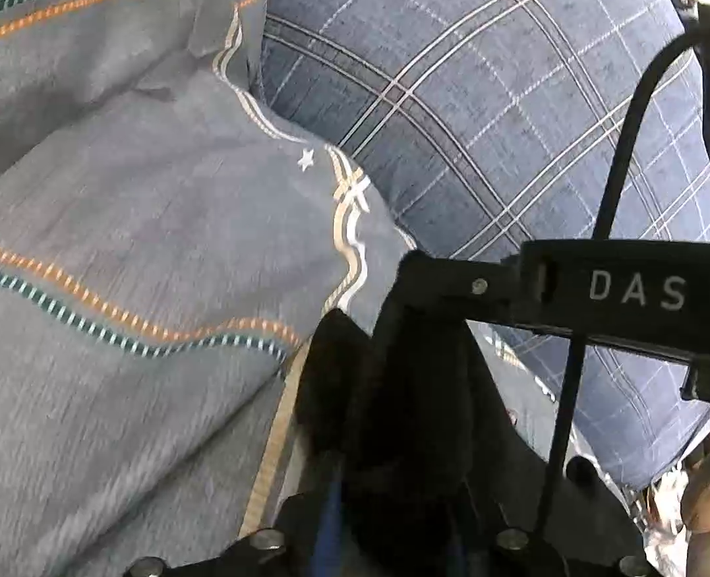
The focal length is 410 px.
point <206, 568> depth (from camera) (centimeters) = 6.4
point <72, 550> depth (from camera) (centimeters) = 6.5
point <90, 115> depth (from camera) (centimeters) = 14.2
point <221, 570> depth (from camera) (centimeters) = 6.1
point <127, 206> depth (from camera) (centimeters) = 14.1
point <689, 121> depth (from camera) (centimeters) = 33.5
